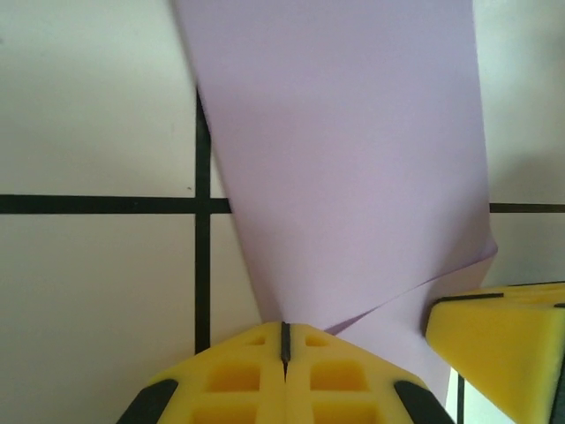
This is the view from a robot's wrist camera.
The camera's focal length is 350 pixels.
pixel (42, 364) distance from lens:
7.2 cm.
deeper of pixel (489, 121) and pixel (312, 360):
Pixel (489, 121).
pixel (227, 128)/pixel (418, 106) closer to camera:
Pixel (227, 128).
far object pixel (230, 79) vs pixel (563, 284):
Pixel (563, 284).
pixel (489, 121) to pixel (42, 364) dist:
16.2 cm.
